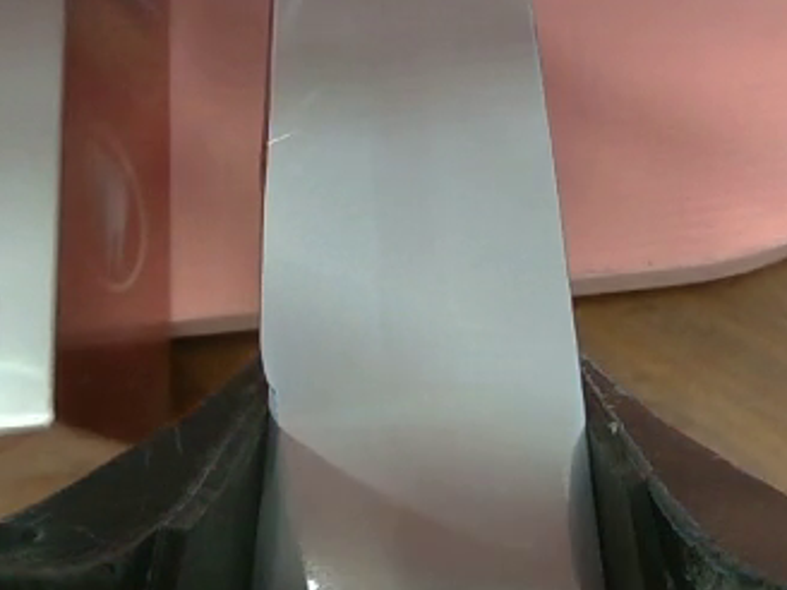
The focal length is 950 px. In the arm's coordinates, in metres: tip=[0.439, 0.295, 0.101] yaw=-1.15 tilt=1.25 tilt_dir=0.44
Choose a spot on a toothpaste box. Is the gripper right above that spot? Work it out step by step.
Toothpaste box: pixel (409, 236)
Where the gripper would land: (427, 363)
Error right in the picture ≈ 0.000 m
Error up in the picture ≈ 0.010 m
Picture right, in the arm's axes = (cos(yaw), sin(yaw)) = (cos(-1.15), sin(-1.15)) = (0.408, -0.913)
Picture up, in the arm's axes = (-sin(yaw), cos(yaw)) = (0.913, 0.408)
Move = error right × picture right + error up × picture up = 0.000 × (0.408, -0.913) + 0.010 × (0.913, 0.408) = (0.009, 0.004) m
New position = tip + move = (0.439, 0.295) + (0.009, 0.004) = (0.448, 0.299) m
Length of the move = √(0.009² + 0.004²) = 0.010 m
Lined up (within 0.02 m)? 0.010 < 0.02, so yes
